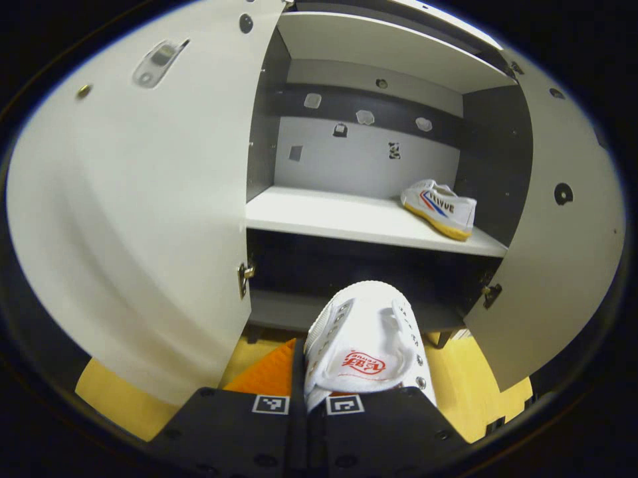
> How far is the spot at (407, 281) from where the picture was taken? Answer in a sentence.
In camera coordinates, the spot at (407, 281) has a depth of 19.4in.
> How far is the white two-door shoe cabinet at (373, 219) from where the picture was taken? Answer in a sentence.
In camera coordinates, the white two-door shoe cabinet at (373, 219) has a depth of 13.3in.
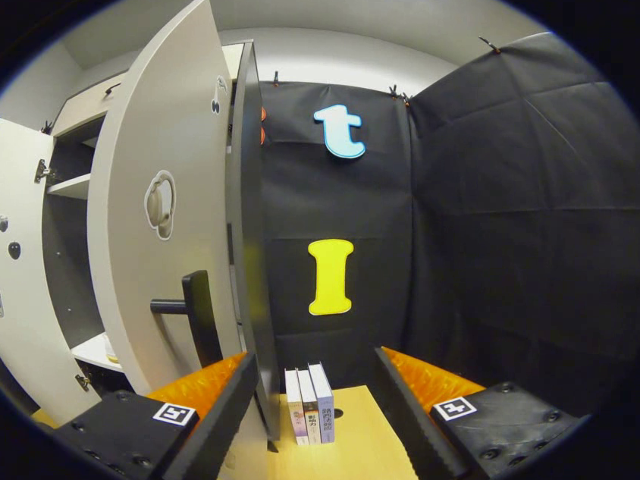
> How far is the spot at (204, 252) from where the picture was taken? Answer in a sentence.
In camera coordinates, the spot at (204, 252) has a depth of 9.4in.
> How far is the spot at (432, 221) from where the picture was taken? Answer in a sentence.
In camera coordinates, the spot at (432, 221) has a depth of 34.0in.
